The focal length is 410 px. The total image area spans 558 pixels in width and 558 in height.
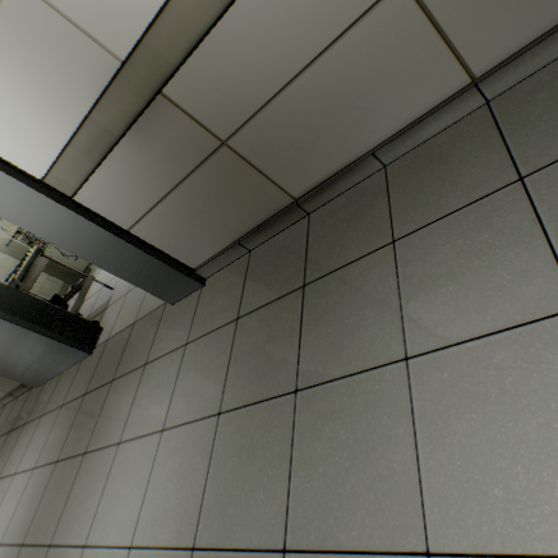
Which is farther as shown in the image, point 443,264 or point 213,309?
point 213,309

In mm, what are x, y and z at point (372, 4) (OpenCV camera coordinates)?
(333, -983, 1356)

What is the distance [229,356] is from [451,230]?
4.11 ft

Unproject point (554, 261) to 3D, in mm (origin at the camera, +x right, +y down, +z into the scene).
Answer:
(766, -54, 1122)

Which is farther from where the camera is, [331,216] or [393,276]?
[331,216]

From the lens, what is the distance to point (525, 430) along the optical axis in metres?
1.01

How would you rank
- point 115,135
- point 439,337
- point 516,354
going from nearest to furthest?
point 516,354, point 439,337, point 115,135

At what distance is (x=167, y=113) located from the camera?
1809 mm

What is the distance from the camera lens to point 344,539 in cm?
124

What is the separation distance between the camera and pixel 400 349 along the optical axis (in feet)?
4.53

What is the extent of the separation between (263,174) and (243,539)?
1.53 metres

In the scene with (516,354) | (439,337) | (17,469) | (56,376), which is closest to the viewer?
(516,354)

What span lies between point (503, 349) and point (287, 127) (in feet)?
4.11

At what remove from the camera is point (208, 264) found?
8.85 ft

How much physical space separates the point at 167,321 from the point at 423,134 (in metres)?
2.11

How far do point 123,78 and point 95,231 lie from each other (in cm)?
107

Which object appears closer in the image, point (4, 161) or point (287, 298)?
point (287, 298)

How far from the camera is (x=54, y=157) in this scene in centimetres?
210

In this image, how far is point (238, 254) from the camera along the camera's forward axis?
2.58 meters

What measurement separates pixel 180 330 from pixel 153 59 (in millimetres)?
1694

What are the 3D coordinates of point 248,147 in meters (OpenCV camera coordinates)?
(-0.15, -0.64, 1.92)

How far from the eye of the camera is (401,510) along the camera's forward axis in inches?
45.3

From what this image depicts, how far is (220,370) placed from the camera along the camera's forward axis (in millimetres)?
2146
